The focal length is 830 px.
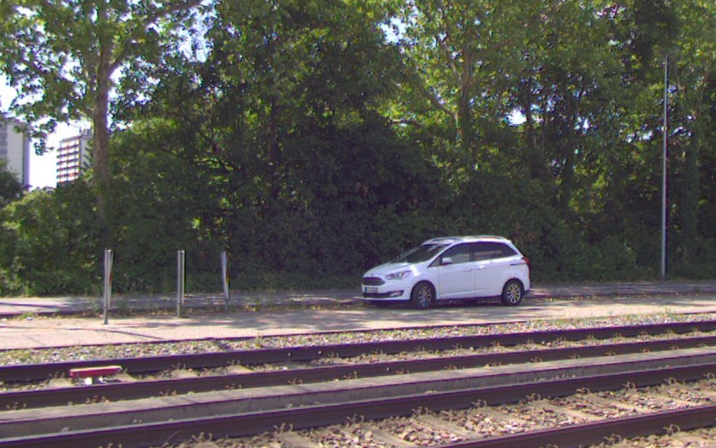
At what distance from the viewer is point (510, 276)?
68.3ft

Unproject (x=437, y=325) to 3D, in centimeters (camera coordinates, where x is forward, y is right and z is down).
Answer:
(1281, 122, 150)

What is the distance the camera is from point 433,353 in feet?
31.2

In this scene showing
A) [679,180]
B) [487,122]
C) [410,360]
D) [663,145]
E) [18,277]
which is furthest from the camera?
[663,145]

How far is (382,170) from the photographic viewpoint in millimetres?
25401

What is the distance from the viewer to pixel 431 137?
27.4 metres

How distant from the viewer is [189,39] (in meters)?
23.9

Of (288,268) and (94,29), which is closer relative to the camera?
(94,29)

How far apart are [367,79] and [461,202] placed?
655 cm

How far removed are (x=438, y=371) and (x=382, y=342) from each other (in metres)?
2.73

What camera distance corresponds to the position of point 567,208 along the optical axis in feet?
116

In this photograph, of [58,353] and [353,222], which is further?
[353,222]

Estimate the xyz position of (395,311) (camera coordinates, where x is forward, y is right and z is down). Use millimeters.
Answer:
(15580, 688, 1582)

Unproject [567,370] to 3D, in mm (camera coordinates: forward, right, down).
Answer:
(8268, 2071, 1393)

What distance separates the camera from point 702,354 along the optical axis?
9412 mm

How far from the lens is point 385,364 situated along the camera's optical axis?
8982 mm

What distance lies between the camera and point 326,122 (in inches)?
1073

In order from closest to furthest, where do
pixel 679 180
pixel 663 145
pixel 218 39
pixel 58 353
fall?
pixel 58 353, pixel 218 39, pixel 679 180, pixel 663 145

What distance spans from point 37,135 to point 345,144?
886cm

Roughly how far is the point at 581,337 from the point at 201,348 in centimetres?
488

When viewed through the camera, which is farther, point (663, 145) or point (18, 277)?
point (663, 145)

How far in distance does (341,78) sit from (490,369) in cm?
1602

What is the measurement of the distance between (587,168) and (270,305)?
2866 cm
